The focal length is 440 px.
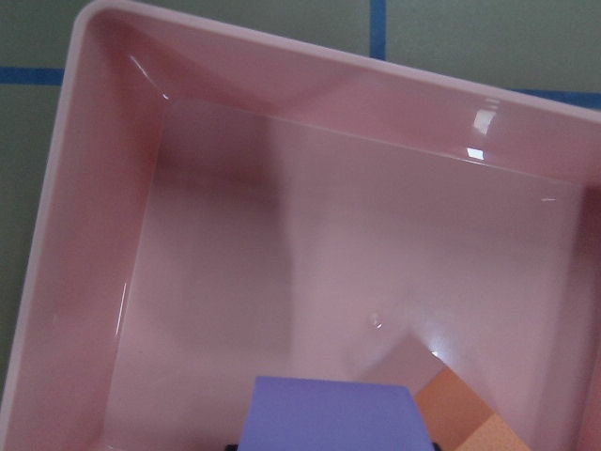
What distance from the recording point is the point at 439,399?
0.27 meters

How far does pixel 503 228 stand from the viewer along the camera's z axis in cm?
28.5

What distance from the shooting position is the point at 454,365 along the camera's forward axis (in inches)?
11.32

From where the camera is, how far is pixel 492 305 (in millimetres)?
287

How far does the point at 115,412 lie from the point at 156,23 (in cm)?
23.3

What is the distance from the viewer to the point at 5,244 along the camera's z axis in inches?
10.54

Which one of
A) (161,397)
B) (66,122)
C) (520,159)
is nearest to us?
(66,122)

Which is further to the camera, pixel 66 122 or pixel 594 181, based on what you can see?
pixel 594 181

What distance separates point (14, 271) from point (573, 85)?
1.232ft

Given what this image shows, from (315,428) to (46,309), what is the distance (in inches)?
5.01

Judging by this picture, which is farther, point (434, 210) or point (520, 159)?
point (434, 210)

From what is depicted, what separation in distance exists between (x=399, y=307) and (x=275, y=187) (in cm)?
11.2

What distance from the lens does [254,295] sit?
278 mm

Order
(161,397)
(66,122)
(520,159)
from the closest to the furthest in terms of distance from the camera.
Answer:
(66,122), (520,159), (161,397)

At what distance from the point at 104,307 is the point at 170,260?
0.05 metres

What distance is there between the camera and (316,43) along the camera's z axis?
0.27m

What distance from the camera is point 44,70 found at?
0.26 metres

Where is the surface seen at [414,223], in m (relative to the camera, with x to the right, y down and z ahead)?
(0.074, -0.003, 0.282)

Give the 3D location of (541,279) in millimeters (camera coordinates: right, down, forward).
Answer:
(160, 35, 288)

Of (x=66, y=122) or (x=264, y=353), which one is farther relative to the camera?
(x=264, y=353)

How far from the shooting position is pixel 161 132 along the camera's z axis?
268 mm

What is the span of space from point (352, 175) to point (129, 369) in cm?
18.8

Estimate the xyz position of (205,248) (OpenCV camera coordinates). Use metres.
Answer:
(-0.060, 0.013, 0.275)
